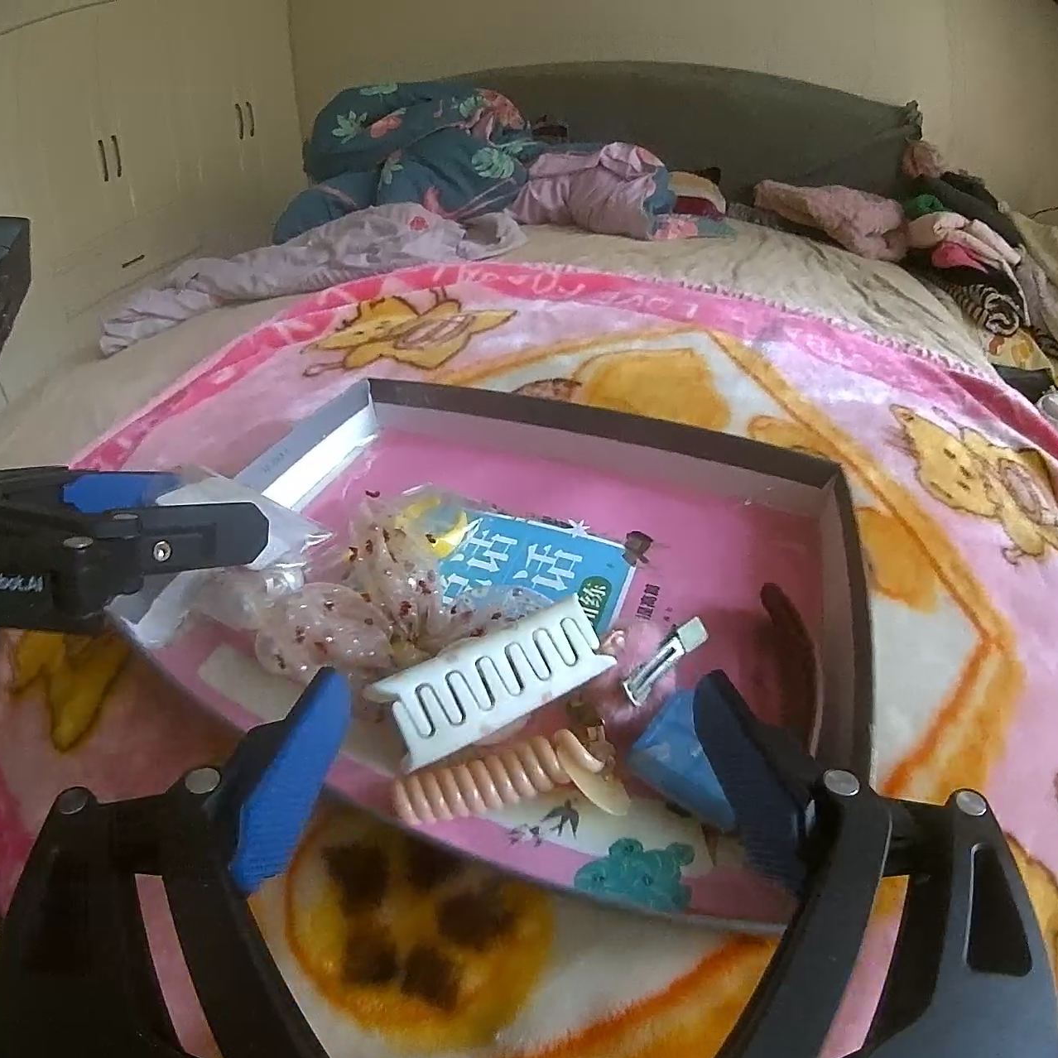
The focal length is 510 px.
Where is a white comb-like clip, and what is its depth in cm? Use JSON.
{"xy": [482, 685], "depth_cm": 14.3}
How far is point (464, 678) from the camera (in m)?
0.143
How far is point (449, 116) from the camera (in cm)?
95.1
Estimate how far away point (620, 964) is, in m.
0.115
